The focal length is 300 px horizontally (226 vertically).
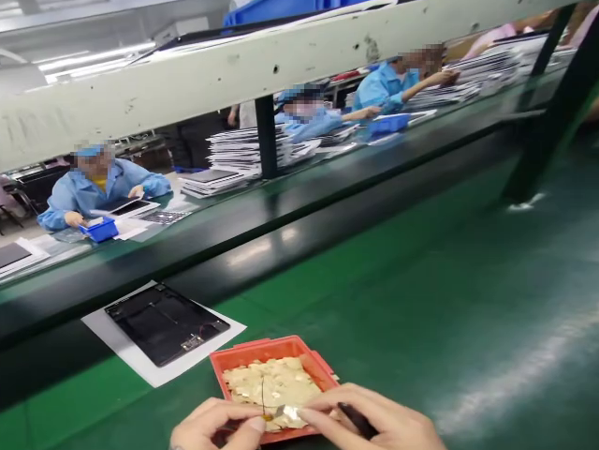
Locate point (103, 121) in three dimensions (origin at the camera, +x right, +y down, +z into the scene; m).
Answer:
(-0.130, -0.101, 0.197)

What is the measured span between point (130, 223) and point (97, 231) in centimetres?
14.1

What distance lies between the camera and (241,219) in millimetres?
1277

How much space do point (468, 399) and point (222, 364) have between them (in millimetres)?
267

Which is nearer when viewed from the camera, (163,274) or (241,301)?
(241,301)

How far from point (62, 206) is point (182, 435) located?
1.348 m

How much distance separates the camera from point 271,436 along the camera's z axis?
302 mm

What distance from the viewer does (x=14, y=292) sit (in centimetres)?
64.2

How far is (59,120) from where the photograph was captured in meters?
0.172

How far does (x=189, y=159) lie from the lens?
15.439 feet

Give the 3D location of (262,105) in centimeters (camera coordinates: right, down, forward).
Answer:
(-13.5, -52.2, 116.4)

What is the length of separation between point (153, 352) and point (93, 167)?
115.2cm

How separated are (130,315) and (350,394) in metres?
0.448

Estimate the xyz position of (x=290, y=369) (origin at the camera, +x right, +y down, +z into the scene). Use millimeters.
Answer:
(-2, 252, 401)

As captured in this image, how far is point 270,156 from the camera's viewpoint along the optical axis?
1.279m

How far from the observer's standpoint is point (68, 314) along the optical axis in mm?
507

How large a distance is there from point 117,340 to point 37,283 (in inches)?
21.29

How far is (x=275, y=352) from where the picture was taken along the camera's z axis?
43.2 cm

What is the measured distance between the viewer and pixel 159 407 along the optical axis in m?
0.326
